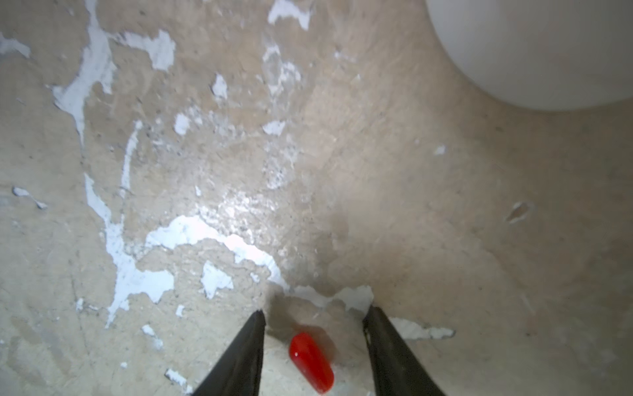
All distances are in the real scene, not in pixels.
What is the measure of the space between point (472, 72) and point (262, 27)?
80mm

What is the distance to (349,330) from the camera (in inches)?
3.92

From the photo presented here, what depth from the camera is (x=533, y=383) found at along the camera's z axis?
9.6 cm

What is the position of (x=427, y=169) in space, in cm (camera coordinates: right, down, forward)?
(4.4, -1.0, 8.7)

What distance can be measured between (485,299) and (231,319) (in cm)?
11.2

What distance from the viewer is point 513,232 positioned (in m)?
0.09

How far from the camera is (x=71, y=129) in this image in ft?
0.32

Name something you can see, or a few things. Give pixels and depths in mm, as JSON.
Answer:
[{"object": "loose sleeve", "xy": [312, 361], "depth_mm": 95}]

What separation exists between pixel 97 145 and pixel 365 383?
15.7 centimetres

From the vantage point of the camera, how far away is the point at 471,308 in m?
0.09

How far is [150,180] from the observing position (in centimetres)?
9.8

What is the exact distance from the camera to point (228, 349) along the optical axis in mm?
71

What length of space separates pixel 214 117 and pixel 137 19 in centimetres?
4.6

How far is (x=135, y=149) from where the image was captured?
9.6 centimetres

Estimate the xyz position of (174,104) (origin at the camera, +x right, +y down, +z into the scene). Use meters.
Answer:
(-0.058, -0.036, 0.092)
